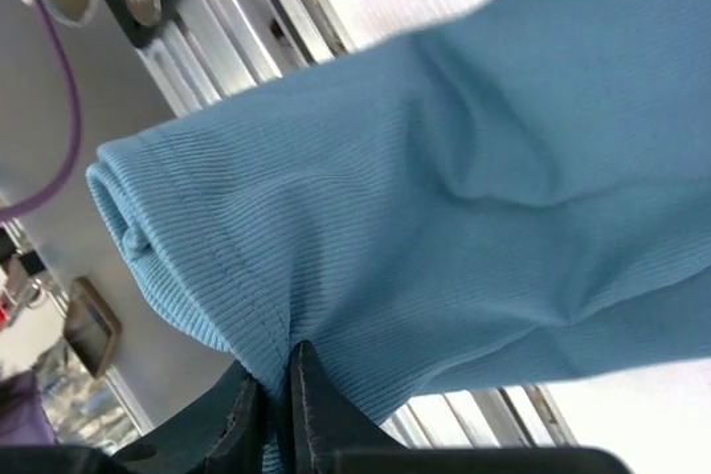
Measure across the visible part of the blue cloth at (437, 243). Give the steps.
Real size ≈ 12.1 cm
Opposite edges: (397, 37), (466, 387)
Size in pixels = √((466 - 397)² + (387 - 37)²) = 357 px
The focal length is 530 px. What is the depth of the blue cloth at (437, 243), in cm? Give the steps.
Distance = focal length · real size / size in pixels = 530 · 12.1 / 357 = 18.0 cm
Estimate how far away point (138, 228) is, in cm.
12.7
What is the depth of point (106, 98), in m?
0.362
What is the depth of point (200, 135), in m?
0.134
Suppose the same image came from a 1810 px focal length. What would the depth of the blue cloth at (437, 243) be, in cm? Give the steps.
Distance = focal length · real size / size in pixels = 1810 · 12.1 / 357 = 61.3 cm
